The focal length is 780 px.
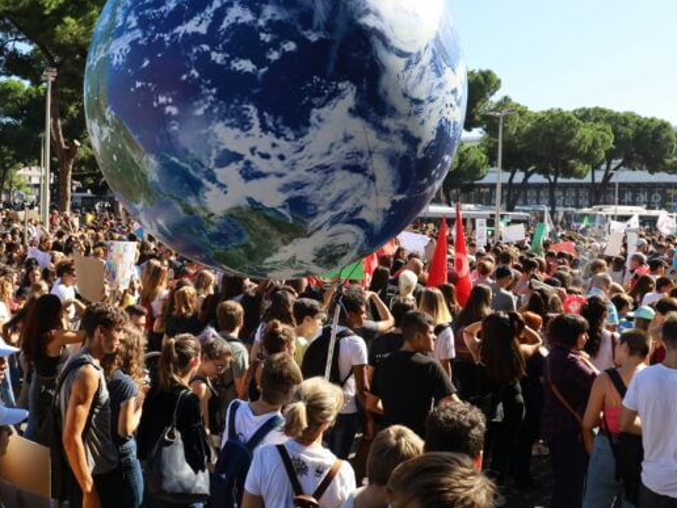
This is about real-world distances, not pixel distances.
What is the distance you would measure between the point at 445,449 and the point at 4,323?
5.14 m

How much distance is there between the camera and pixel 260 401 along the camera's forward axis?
157 inches

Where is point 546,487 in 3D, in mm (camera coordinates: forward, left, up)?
(6883, -1767, -1988)

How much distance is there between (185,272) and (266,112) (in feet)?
28.9

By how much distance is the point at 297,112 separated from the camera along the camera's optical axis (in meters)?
1.94

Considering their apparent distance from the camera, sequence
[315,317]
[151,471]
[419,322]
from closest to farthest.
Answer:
[151,471] < [419,322] < [315,317]

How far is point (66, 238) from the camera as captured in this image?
1613 cm

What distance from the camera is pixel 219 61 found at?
1.92 metres

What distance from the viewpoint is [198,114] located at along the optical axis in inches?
76.4

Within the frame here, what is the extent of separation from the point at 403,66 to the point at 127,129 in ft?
2.46

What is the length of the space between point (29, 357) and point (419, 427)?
8.52ft

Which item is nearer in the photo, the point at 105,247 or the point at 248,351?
the point at 248,351

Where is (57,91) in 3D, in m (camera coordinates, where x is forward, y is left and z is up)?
(30.59, 11.32, 6.54)

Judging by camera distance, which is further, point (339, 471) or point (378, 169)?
point (339, 471)

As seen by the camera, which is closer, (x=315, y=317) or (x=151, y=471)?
(x=151, y=471)

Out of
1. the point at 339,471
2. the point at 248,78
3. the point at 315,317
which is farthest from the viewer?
the point at 315,317

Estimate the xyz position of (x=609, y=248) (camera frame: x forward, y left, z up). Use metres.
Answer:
(16.11, -5.44, 0.12)

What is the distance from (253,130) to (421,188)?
1.90 feet

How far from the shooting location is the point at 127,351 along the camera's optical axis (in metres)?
4.20

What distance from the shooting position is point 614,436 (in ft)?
15.8

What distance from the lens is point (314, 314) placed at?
6.14 meters

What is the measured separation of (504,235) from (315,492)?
55.0 ft

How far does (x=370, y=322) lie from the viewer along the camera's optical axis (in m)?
6.94
